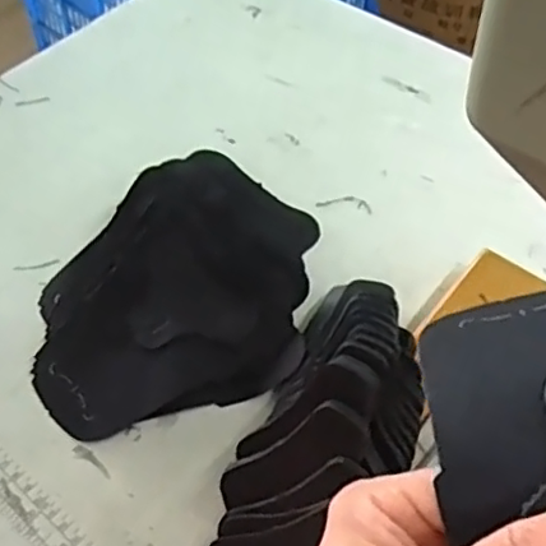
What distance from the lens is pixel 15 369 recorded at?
17.02 inches

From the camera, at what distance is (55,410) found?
41.6 cm

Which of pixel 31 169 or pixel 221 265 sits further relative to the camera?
pixel 31 169

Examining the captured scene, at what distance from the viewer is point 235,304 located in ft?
1.509

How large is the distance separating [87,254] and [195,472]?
0.168 m

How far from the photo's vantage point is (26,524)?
14.96 inches

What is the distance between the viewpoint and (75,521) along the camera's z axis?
0.384 metres

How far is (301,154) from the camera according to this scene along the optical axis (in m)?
0.553

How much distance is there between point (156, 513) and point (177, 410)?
5.9cm

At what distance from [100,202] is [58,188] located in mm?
38

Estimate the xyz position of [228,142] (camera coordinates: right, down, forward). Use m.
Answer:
(-0.034, -0.100, 0.553)

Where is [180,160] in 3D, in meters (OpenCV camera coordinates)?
(-0.067, -0.082, 0.522)

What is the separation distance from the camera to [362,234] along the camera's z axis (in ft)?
1.656

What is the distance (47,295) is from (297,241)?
169 millimetres

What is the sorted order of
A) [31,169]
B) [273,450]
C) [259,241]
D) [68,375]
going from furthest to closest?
[31,169]
[259,241]
[68,375]
[273,450]

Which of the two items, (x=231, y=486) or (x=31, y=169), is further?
(x=31, y=169)

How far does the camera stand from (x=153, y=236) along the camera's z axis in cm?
46.6

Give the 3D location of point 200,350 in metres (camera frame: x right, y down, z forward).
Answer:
(-0.044, 0.046, 0.438)

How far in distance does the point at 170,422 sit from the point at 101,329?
0.073 m

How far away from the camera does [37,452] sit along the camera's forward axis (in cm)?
40.2

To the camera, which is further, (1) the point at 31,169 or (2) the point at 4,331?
(1) the point at 31,169

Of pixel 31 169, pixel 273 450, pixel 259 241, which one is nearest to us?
pixel 273 450

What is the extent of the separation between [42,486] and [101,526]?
0.040m
